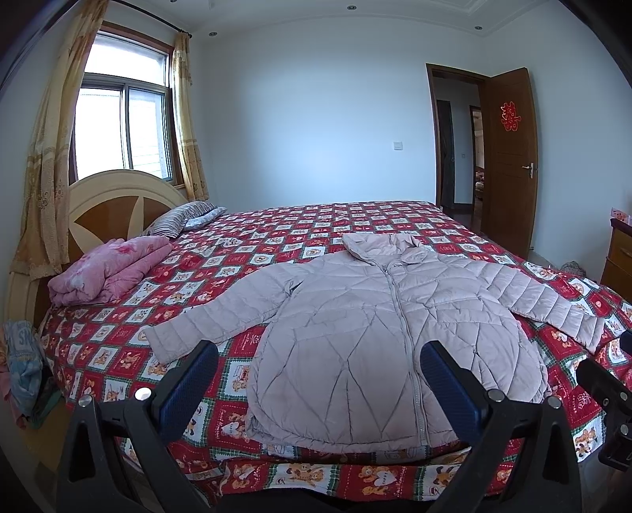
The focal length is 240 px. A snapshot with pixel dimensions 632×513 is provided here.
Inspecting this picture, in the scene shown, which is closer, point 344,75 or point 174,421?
point 174,421

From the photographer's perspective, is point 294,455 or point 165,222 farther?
point 165,222

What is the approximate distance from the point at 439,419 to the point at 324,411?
0.162 meters

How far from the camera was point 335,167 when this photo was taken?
2.383m

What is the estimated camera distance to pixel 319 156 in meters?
2.346

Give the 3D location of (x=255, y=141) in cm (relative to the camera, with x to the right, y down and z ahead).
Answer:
(-68.1, -140.5, 229.4)

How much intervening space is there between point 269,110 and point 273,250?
207.1 cm

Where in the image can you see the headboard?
[111,205]

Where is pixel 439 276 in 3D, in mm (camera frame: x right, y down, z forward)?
(285, 10, 522)

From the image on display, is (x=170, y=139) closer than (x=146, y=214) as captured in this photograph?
No

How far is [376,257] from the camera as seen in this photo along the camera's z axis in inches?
29.16

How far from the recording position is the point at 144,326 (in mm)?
487

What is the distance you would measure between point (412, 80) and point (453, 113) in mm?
2087

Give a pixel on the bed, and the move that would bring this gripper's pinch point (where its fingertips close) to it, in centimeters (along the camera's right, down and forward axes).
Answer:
(277, 229), offset (-20.2, -24.3, 103.7)

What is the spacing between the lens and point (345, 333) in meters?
0.406

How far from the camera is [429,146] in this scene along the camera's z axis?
2191 millimetres

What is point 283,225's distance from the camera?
122.2 centimetres

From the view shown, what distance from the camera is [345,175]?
94.96 inches

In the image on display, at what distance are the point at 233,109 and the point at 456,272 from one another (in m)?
2.711
